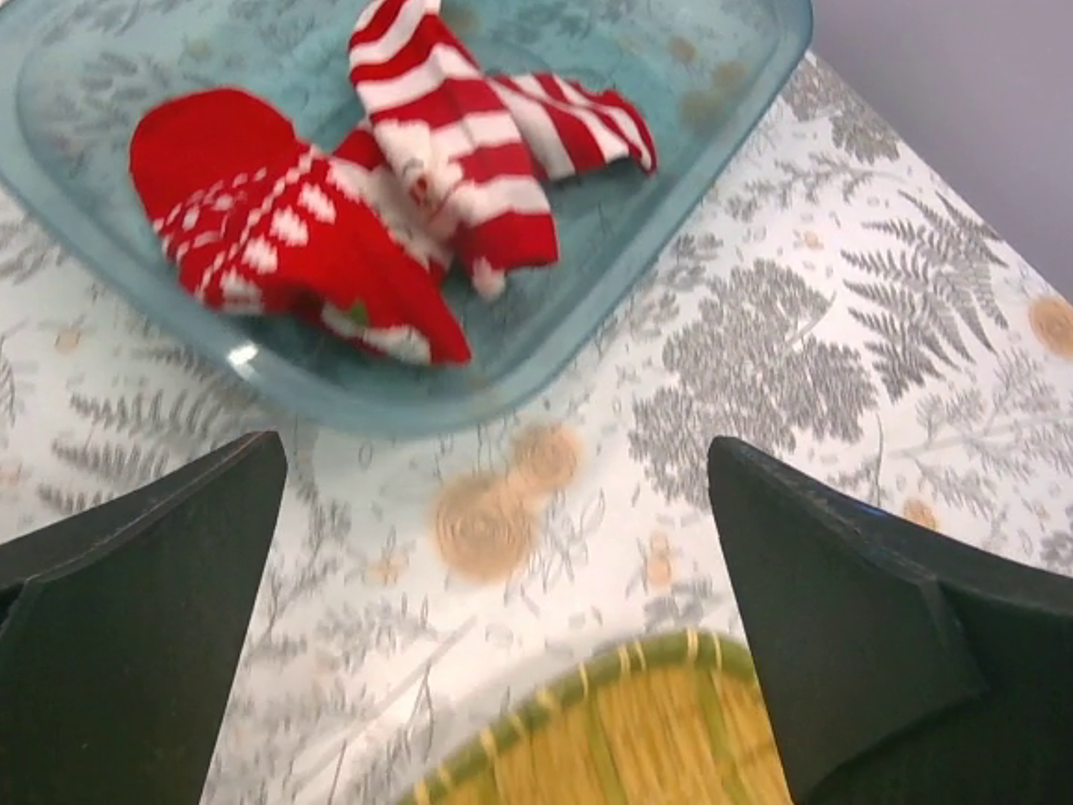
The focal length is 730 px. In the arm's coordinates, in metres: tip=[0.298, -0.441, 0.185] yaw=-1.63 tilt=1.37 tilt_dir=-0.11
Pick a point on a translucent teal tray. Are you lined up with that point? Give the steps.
Translucent teal tray: pixel (683, 10)
Where the gripper would land if lowered vertically: (402, 595)
Error right in the image ≈ 0.152 m
Error up in the image ≈ 0.367 m
Image right, in the arm's axes = (cos(yaw), sin(yaw)) = (cos(-1.63), sin(-1.63)) = (-0.059, -0.998)
Image up, in the arm's axes = (-sin(yaw), cos(yaw)) = (0.998, -0.059)
Move = error right × image right + error up × image up = 0.152 × (-0.059, -0.998) + 0.367 × (0.998, -0.059) = (0.357, -0.173) m
Goal = tip + move = (0.298, -0.441) + (0.357, -0.173) = (0.655, -0.614) m
Distance to move = √(0.357² + (-0.173)²) = 0.397 m
Lined up (within 0.02 m)? 0.397 ≥ 0.02, so no
